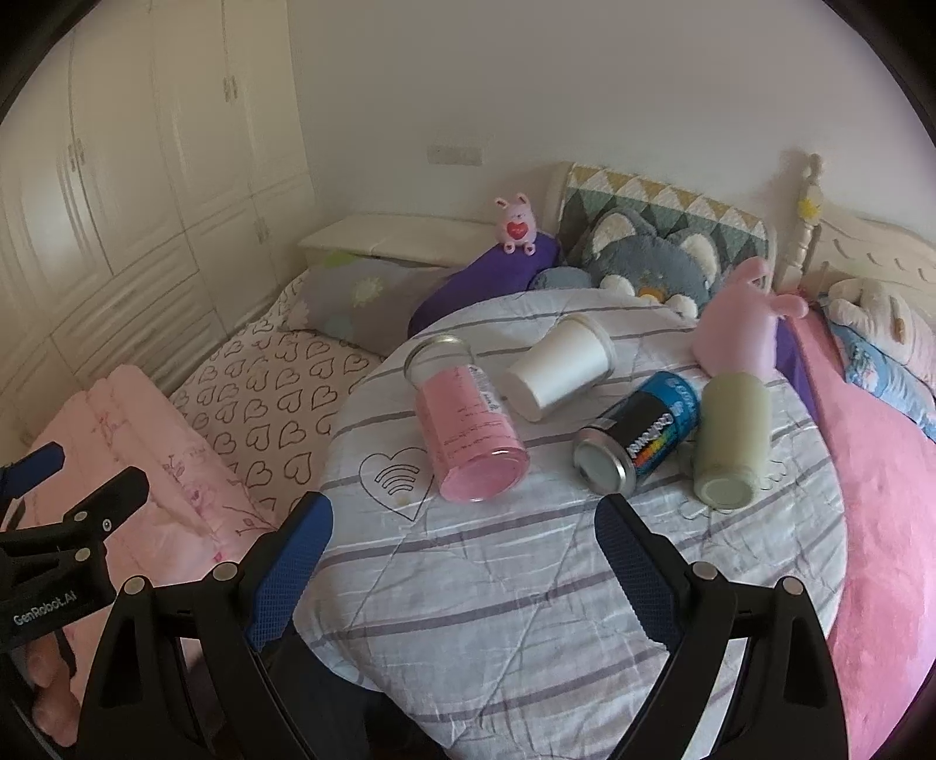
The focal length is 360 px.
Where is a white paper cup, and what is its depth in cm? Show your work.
Pixel: (558, 368)
Opposite edges: (537, 342), (578, 393)
Span in pixels = sqrt((578 - 537)^2 + (393 - 342)^2) = 65 px
Real span ≈ 5.8 cm
Distance from the camera = focal length * real span / span in pixels = 360 * 5.8 / 65 = 32.1 cm
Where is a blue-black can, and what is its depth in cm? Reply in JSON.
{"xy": [640, 441], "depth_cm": 23.2}
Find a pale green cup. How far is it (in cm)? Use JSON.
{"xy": [728, 435], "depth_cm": 22.5}
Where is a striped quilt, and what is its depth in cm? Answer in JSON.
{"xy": [526, 584], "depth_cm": 21.9}
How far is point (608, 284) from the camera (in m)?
0.835
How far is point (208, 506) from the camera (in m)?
0.529
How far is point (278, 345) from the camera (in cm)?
114.4
